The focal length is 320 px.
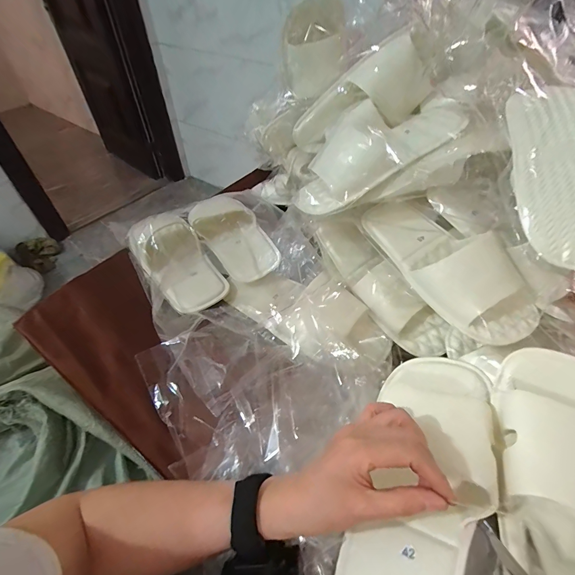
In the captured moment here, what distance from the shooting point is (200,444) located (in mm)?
342

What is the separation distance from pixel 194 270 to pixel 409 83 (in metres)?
0.433

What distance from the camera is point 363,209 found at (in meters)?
0.456

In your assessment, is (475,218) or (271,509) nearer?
(271,509)

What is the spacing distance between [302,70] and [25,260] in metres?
1.869

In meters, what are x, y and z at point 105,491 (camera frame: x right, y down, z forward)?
(-0.170, 0.191, 0.300)

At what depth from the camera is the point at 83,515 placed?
11.00 inches

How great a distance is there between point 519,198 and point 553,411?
0.690 feet

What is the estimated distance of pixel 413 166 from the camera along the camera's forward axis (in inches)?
15.61

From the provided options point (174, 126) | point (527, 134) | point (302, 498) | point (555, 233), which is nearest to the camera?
point (302, 498)

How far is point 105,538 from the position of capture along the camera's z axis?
0.273 metres

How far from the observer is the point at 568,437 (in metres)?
0.280

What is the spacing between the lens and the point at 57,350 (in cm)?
46.4

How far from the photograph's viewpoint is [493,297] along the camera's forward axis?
34.1 cm

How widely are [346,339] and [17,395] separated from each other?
670 mm

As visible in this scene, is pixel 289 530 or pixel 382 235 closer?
pixel 289 530

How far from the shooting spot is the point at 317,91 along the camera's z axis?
51.6cm

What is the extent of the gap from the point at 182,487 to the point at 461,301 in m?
0.344

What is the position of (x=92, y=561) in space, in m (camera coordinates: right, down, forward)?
(-0.160, 0.225, 0.263)

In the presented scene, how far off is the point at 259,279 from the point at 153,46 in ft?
8.114

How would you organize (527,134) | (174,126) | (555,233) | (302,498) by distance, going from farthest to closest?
(174,126) > (527,134) > (555,233) > (302,498)

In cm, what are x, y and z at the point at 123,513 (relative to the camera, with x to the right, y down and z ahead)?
(-14.7, 20.2, 28.7)

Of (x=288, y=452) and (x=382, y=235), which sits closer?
(x=288, y=452)
